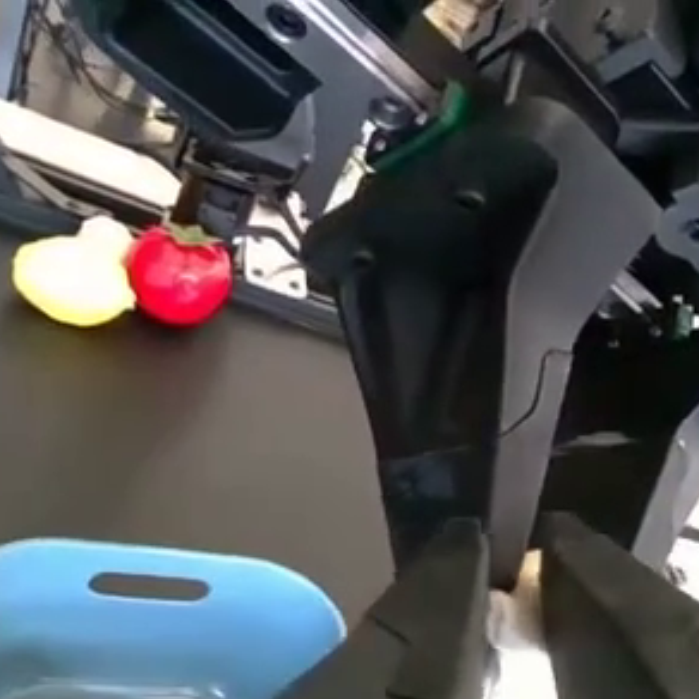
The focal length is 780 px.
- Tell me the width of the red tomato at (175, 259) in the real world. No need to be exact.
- I'd say 7 centimeters.
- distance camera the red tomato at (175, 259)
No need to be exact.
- 51 centimeters, roughly.
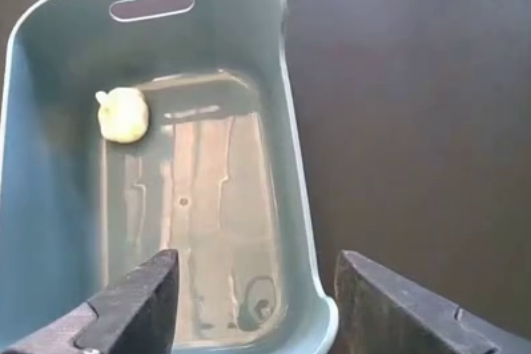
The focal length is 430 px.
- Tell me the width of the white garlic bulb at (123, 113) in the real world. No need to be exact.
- I'd say 3 centimeters.
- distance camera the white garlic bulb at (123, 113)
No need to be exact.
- 26 centimeters, roughly.
